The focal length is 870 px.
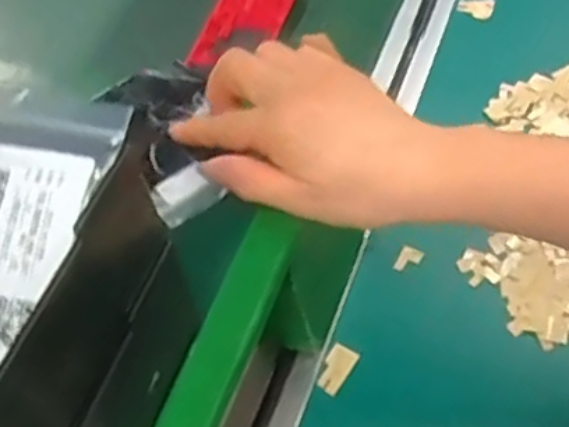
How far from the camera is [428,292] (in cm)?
49.9

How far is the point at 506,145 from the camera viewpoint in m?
0.38

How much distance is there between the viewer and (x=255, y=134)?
412mm

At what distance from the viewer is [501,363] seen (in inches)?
18.46

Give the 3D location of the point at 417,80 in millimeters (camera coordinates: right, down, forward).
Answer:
(97, -97, 618)

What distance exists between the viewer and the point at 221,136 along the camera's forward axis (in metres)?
0.43

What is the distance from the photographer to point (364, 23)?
0.75 metres

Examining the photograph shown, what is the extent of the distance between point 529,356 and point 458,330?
0.139ft

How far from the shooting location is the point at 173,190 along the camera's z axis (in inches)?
17.13

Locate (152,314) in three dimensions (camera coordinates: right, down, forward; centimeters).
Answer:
(-6.0, 4.6, 41.3)

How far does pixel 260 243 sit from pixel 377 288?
0.12 meters

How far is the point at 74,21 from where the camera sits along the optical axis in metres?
0.82

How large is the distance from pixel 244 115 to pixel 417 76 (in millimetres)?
239

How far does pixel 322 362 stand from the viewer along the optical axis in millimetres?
481

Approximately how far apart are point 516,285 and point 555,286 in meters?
0.02

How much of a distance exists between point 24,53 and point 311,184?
20.55 inches

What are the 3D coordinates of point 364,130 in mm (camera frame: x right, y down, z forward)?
(37, -38, 391)
